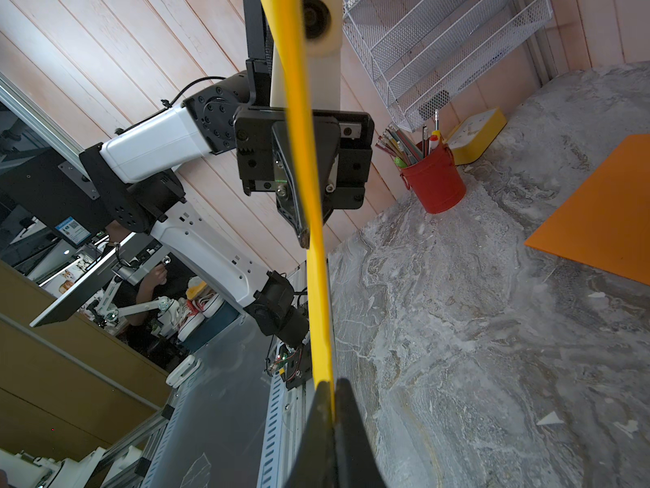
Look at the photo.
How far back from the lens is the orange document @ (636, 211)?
About 29.8 centimetres from the camera.
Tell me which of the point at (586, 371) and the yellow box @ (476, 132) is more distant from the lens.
The yellow box @ (476, 132) sits farther back.
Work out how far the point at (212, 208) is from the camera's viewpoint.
Its depth is about 80.0 centimetres.
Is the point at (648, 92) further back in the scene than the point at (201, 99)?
Yes.
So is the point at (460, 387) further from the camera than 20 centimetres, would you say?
Yes.
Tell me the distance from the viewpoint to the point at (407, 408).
Roughly 33.0 centimetres from the viewpoint.
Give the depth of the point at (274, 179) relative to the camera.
I'd estimate 21.3 centimetres.
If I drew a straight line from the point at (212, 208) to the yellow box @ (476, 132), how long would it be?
Best guess: 70.8 centimetres.
